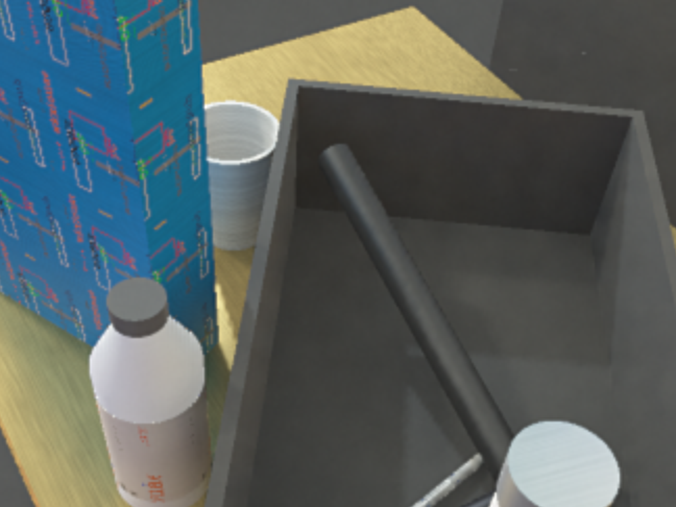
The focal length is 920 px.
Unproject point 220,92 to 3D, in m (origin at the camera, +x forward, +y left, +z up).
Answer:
(0.874, 0.110, 0.149)

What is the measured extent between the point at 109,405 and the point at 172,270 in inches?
4.13

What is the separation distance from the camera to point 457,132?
0.696 meters

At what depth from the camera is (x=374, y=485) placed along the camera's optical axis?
0.575 meters

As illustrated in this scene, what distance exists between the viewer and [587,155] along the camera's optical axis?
0.702m

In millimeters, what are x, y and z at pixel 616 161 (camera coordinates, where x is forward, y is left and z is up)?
(704, -211, 69)

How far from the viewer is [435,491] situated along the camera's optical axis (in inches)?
22.27

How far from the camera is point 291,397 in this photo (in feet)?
2.037

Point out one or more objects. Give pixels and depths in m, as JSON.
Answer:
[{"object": "hammer", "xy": [424, 330], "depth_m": 0.590}, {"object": "cup", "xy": [238, 178], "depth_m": 0.663}, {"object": "box", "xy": [44, 63], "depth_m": 0.478}]

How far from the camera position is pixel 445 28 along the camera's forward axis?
2249 mm

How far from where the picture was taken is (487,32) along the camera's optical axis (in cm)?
224.6

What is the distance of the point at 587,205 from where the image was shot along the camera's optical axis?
0.735 metres
